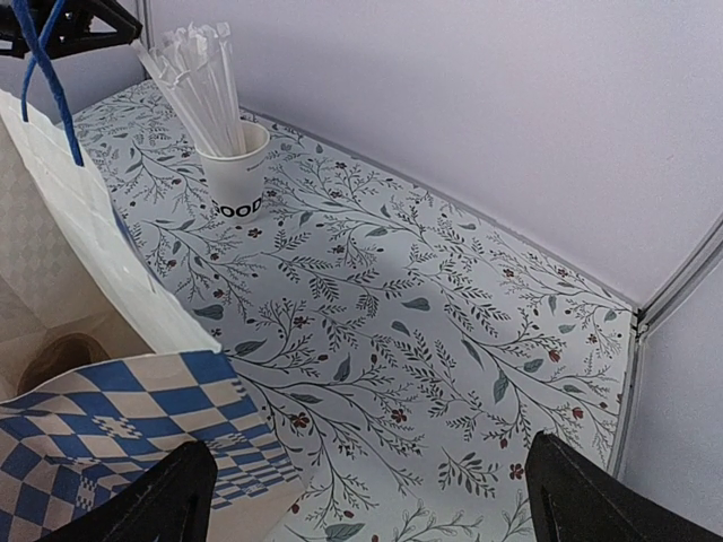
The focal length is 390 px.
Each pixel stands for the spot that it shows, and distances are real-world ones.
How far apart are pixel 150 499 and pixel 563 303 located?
49.6 cm

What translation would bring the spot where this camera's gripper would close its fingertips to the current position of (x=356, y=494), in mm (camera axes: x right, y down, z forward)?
(-7, 136, 191)

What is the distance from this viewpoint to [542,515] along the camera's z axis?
0.083 m

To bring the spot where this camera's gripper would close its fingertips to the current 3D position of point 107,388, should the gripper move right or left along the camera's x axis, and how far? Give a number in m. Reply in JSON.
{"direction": "left", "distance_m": 0.060}

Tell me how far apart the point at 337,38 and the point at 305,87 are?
0.375ft

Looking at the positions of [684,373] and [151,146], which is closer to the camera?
[684,373]

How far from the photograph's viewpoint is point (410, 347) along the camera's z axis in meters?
0.388

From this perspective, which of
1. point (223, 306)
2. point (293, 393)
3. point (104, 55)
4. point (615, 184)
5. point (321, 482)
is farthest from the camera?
point (104, 55)

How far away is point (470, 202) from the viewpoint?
1.894 feet

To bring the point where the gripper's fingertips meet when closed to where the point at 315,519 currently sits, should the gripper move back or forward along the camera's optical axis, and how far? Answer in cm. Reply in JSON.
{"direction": "forward", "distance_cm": 17.2}

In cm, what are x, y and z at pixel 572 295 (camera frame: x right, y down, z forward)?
(28.1, 3.6, 46.6)

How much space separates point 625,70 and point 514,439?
42.9 centimetres

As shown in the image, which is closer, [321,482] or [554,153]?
[321,482]

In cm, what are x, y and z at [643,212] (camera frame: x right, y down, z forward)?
(37.7, -7.5, 42.2)

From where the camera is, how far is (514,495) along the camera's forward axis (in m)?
0.292

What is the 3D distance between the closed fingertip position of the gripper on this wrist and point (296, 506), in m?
0.235

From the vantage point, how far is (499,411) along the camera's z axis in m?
0.349

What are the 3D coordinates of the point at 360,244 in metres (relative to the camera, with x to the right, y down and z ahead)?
(-0.003, -0.029, 0.475)

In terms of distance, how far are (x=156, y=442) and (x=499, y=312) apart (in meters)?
0.406

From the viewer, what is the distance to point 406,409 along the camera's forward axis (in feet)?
1.121

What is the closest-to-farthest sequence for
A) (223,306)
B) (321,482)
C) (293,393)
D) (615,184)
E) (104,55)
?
1. (321,482)
2. (293,393)
3. (223,306)
4. (615,184)
5. (104,55)

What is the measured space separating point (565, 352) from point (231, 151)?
445 mm

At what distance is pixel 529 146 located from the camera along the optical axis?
18.49 inches

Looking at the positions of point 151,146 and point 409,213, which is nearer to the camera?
point 409,213

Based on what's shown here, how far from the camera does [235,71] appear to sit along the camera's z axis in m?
0.668

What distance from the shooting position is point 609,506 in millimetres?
56

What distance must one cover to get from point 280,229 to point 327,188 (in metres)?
0.108
